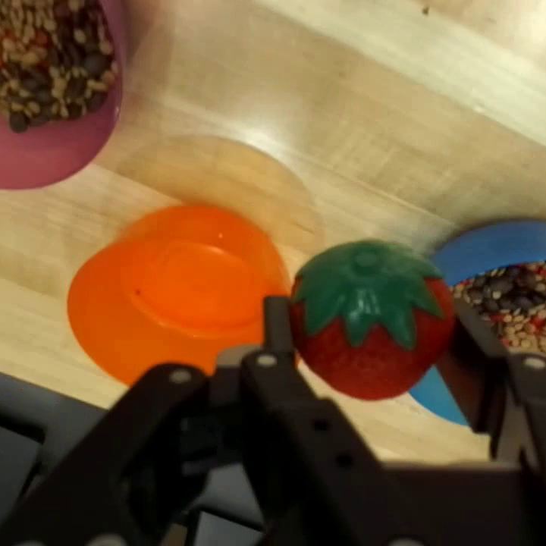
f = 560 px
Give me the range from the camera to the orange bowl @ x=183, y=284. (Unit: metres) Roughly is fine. It's 0.32 m away.
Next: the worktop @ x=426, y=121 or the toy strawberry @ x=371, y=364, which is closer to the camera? The toy strawberry, it seems.
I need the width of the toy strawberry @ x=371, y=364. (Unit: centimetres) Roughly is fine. Probably around 4 cm.
